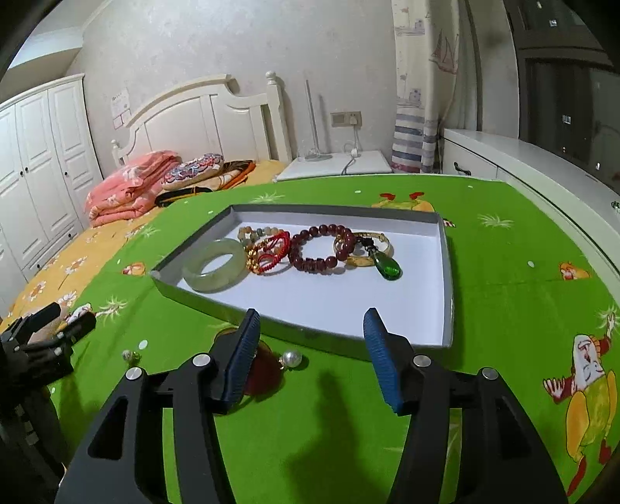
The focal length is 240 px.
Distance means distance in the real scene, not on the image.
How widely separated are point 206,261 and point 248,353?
0.217 m

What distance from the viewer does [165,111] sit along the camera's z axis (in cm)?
121.0

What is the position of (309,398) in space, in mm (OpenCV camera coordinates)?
(-1, 95, 139)

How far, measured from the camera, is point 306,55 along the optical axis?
993 mm

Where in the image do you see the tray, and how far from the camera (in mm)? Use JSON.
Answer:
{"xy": [445, 286], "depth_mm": 171}

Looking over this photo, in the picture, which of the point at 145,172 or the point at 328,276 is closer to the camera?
the point at 328,276

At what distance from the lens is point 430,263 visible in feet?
0.726

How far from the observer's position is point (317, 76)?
3.508ft

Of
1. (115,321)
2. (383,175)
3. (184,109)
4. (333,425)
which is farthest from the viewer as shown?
(184,109)

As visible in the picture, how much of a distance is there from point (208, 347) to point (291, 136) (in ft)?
4.543

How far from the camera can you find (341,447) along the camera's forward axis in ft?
0.357

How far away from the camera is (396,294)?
0.199m

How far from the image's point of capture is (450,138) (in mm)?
666

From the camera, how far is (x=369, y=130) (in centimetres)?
122.9

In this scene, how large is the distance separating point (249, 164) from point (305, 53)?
0.745m

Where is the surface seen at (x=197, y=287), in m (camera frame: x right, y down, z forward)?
(-0.123, 0.034, 0.234)

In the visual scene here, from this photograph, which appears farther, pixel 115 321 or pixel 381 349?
pixel 115 321

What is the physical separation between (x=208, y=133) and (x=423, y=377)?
166.3 cm

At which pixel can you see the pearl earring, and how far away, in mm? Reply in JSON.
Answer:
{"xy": [290, 358], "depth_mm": 157}
